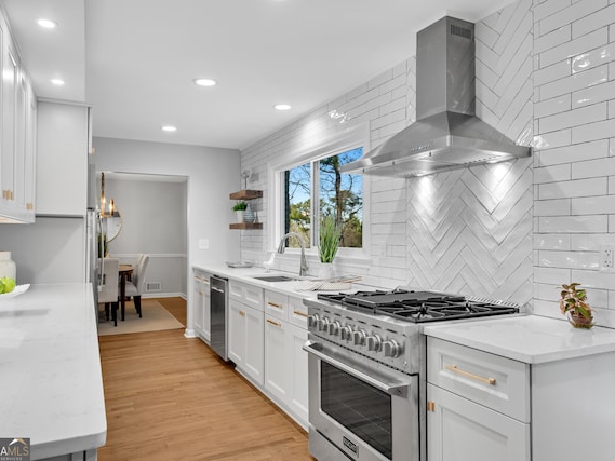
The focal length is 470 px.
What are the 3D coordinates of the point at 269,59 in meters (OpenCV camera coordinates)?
(-0.25, -1.13, 3.11)

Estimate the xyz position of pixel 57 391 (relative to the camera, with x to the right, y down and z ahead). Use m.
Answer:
(-0.57, 0.37, 1.08)

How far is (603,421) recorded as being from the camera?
5.53 ft

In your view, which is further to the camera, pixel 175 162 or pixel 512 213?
pixel 175 162

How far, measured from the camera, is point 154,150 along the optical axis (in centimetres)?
567

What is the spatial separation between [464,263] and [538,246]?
0.47 metres

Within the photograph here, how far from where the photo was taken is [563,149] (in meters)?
2.07

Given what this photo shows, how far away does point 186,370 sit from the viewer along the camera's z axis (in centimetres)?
436

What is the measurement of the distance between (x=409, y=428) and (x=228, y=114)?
11.1 feet

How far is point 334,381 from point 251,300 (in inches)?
59.5

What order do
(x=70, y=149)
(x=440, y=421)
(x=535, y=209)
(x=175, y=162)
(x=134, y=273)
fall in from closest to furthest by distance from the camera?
(x=440, y=421)
(x=535, y=209)
(x=70, y=149)
(x=175, y=162)
(x=134, y=273)

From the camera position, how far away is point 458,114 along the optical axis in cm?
246

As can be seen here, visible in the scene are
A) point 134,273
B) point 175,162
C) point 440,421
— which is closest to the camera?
point 440,421

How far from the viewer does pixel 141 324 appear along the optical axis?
6.56m

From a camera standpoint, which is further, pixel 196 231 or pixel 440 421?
pixel 196 231

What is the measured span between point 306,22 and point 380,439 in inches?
84.6

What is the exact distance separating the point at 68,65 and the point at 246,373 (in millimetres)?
2638

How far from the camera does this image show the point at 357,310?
2293 mm

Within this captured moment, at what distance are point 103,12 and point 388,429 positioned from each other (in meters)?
2.48

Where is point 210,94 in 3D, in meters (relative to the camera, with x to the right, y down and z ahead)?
(-0.79, -1.11, 3.84)

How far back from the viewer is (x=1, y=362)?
1.33 m

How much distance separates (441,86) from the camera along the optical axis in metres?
2.48
